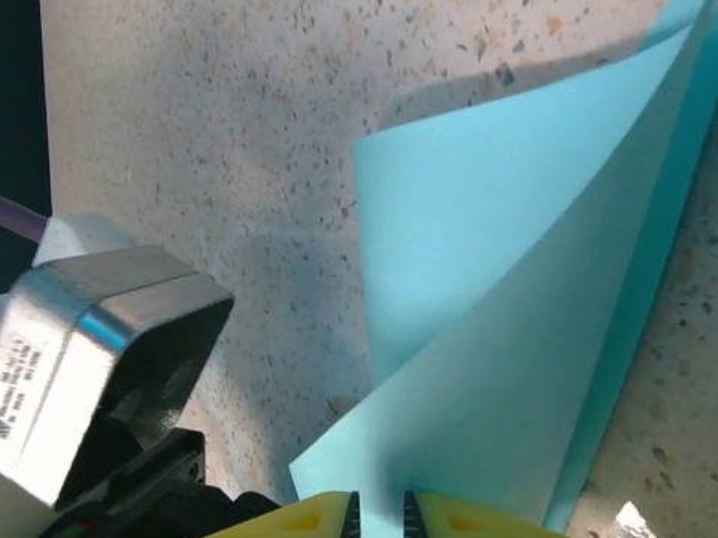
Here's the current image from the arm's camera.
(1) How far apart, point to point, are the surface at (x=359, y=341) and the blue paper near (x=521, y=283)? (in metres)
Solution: about 0.070 metres
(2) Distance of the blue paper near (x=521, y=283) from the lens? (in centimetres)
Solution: about 8.6 centimetres
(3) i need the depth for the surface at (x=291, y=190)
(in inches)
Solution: about 6.9 inches
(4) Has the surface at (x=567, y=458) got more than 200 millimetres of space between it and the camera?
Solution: no
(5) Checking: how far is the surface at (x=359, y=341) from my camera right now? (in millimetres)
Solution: about 150 millimetres
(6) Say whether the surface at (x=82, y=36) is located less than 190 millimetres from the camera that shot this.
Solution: no
